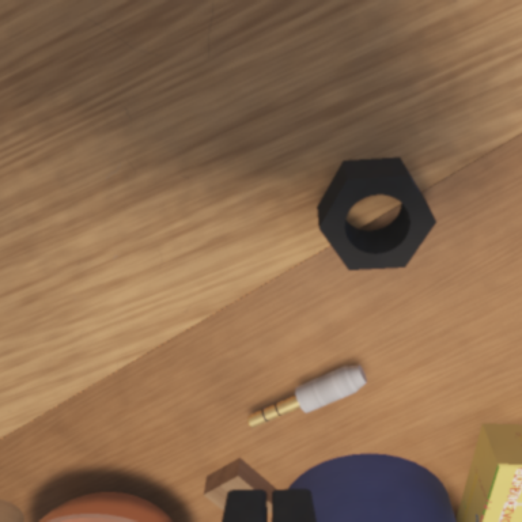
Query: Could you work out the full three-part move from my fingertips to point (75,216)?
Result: Left by 8.3 cm, up by 0.4 cm, forward by 13.7 cm.
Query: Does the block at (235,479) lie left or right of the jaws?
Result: Left.
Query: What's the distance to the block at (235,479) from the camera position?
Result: 30.1 cm.
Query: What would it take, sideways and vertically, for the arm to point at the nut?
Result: Right by 4.6 cm, up by 0.1 cm.
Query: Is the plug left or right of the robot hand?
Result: Right.
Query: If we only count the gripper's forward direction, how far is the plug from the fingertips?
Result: 12.1 cm.
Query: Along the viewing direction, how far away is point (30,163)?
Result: 23.1 cm.
